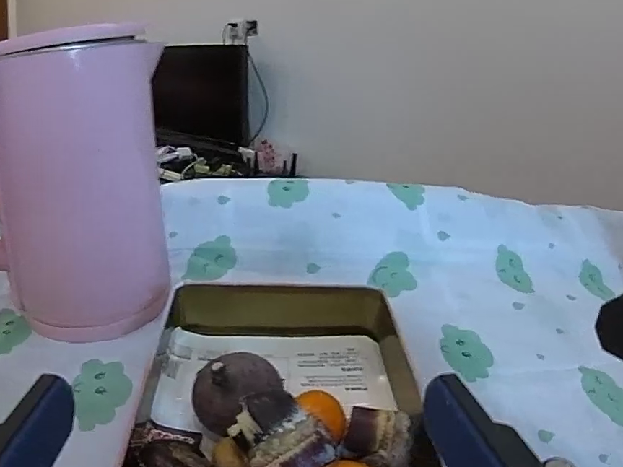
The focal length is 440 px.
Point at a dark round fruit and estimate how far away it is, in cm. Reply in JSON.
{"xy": [237, 374], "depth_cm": 22.5}
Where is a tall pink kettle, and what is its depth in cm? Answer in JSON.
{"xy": [64, 101], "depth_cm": 25.6}
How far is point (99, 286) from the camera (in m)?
0.313
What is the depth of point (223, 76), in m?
1.765
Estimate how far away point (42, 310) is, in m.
0.314
